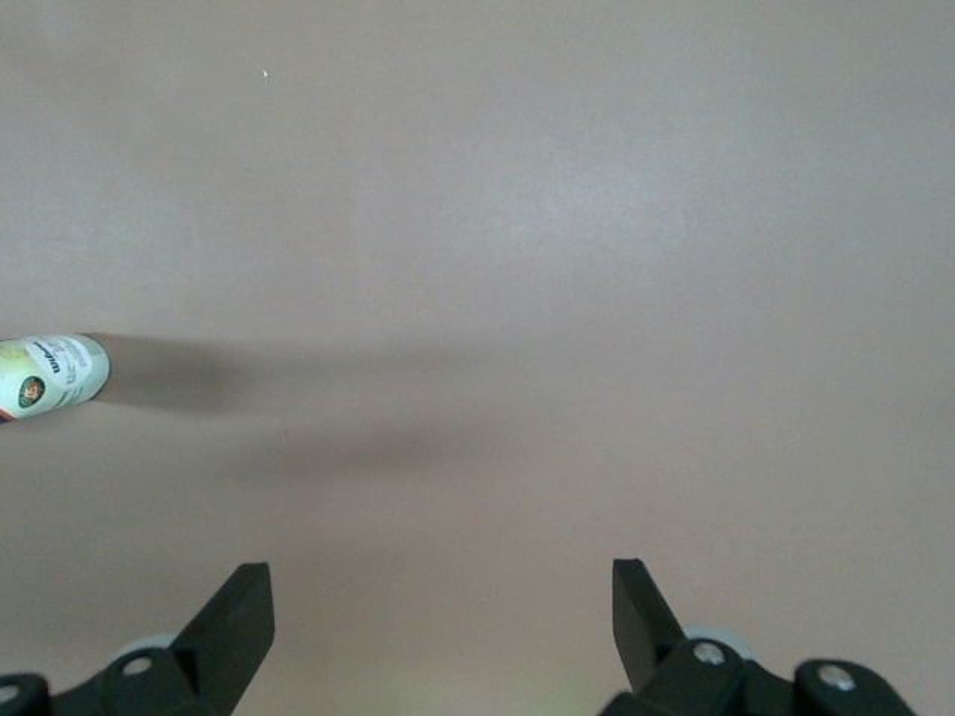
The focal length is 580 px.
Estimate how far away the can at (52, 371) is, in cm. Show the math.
Physical size ~ 7.0 cm
Endpoints: (49, 335), (56, 408)
Size in the image = sqrt((56 - 49)**2 + (408 - 335)**2) = 73 px
Depth = focal length * physical size / size in the image = 580 * 7.0 / 73 = 55.6 cm
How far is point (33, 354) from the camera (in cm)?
51.4
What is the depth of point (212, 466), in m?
0.627
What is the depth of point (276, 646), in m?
0.662
